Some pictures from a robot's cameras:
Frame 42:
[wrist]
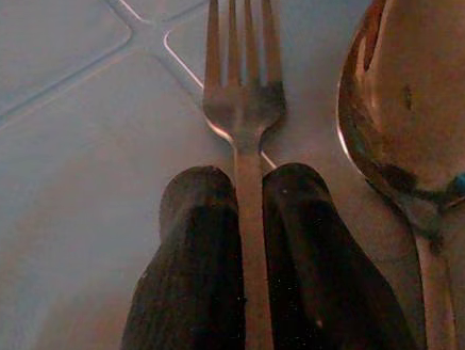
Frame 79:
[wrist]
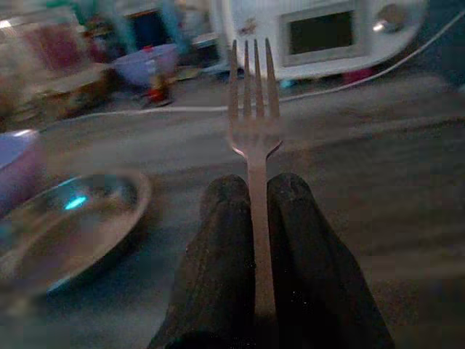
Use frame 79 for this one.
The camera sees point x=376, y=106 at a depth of 34 cm.
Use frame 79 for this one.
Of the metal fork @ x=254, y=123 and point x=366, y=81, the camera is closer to the metal fork @ x=254, y=123.
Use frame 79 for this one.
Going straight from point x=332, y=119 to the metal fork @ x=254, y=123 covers 24 cm.
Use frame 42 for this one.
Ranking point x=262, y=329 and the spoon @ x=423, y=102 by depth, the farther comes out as the spoon @ x=423, y=102.
